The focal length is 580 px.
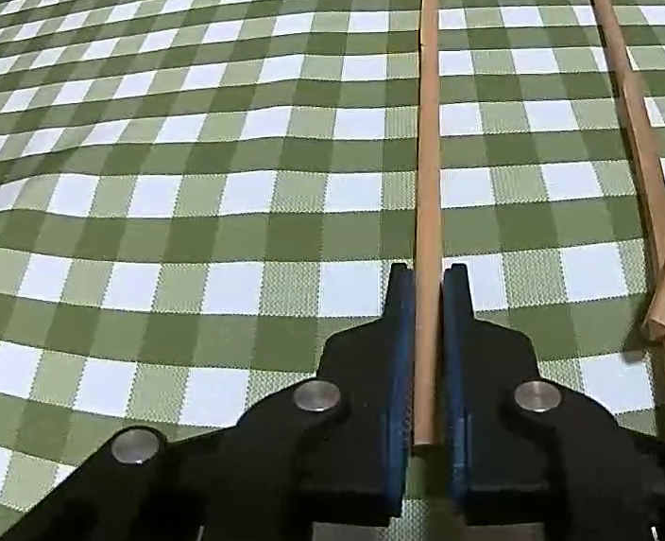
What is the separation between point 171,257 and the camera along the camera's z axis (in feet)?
0.49

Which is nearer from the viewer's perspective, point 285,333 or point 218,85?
point 285,333

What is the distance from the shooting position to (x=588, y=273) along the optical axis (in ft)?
0.42

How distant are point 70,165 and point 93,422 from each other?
0.09 m

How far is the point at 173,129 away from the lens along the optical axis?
0.589 feet

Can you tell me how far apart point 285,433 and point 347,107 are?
0.12m

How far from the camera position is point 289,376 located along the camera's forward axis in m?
0.13

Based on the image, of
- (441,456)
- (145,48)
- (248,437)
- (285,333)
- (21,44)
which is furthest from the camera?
(21,44)

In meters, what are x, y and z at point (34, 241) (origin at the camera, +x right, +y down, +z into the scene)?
(-0.090, -0.004, 0.159)

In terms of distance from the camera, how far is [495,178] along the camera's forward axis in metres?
0.15

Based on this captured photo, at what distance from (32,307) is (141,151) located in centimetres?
6.0

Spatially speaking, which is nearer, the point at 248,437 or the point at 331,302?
the point at 248,437

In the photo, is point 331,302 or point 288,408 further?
point 331,302

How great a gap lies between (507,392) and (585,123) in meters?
0.11

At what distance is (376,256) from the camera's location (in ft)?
0.47

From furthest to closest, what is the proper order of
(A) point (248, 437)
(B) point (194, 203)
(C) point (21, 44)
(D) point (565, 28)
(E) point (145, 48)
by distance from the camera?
(C) point (21, 44), (E) point (145, 48), (D) point (565, 28), (B) point (194, 203), (A) point (248, 437)

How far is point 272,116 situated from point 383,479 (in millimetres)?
131

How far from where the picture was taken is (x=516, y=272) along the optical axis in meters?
0.13

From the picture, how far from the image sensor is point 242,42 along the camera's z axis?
204 mm

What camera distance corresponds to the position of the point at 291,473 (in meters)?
0.07

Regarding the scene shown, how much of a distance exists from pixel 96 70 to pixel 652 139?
202 mm

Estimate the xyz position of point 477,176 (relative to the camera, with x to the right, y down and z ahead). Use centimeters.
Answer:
(3.9, -2.5, 15.1)

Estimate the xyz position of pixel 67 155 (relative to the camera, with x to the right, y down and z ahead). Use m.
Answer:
(-0.090, -0.033, 0.179)
